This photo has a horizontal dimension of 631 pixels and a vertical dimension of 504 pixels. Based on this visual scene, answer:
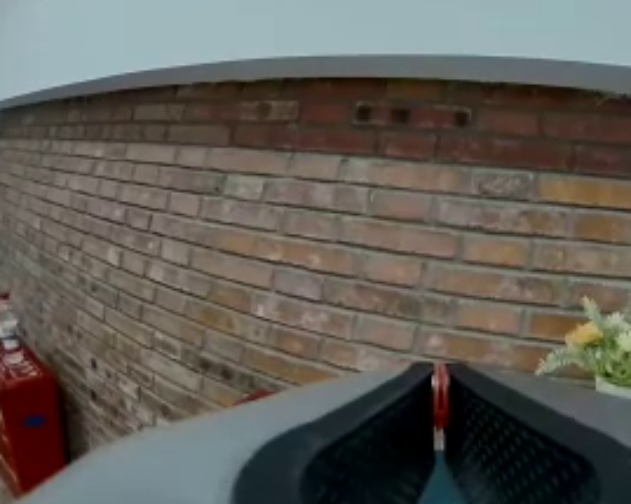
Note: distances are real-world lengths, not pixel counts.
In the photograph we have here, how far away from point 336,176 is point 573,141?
17.72 inches

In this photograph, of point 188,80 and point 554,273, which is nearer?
point 554,273

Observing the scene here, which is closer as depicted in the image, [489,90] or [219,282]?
[489,90]

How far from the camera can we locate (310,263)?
721 mm

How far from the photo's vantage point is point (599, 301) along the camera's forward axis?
45.9 cm

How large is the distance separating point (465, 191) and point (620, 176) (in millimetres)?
275

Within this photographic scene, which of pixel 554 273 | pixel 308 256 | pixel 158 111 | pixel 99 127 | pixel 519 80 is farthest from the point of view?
pixel 99 127

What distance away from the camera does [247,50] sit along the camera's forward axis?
0.626 metres

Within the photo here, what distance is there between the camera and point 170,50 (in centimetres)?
74.1

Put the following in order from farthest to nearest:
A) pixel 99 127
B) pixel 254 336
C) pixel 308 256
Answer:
pixel 99 127 > pixel 254 336 > pixel 308 256

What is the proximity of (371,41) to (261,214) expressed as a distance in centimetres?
42.5

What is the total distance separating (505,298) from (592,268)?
157mm

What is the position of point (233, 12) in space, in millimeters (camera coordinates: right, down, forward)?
(-196, -477, 651)

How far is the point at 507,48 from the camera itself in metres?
0.395

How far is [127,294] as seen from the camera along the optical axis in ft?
3.351

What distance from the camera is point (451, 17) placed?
43.4 cm

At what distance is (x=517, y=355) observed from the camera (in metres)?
0.530

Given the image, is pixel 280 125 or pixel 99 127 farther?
pixel 99 127

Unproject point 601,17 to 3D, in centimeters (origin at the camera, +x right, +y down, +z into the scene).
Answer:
(38.7, -33.2, 31.9)

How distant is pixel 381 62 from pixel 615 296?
1.841 feet

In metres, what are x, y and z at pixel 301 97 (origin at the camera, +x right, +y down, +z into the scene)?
(-0.042, -0.330, 0.733)

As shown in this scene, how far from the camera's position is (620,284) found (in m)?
0.440

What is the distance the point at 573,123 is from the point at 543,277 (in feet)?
0.917
